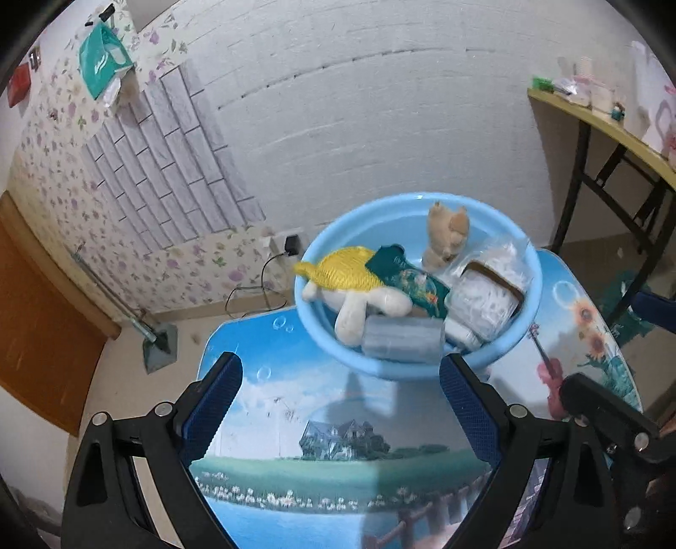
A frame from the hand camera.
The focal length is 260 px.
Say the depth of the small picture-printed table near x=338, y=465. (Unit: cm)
The small picture-printed table near x=338, y=465 is at a depth of 21.3 centimetres.
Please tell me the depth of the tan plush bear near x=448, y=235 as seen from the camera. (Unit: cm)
The estimated depth of the tan plush bear near x=448, y=235 from the camera is 25.8 centimetres.
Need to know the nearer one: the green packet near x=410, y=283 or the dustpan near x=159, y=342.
Of the green packet near x=410, y=283 and the dustpan near x=159, y=342, the camera is closer to the green packet.
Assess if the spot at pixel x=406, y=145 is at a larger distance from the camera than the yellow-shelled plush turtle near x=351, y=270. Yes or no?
yes
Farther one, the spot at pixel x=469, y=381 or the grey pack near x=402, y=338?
Between the spot at pixel x=469, y=381 and the grey pack near x=402, y=338, the one lying at greater depth is the grey pack near x=402, y=338.
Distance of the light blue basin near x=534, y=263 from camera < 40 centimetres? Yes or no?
yes
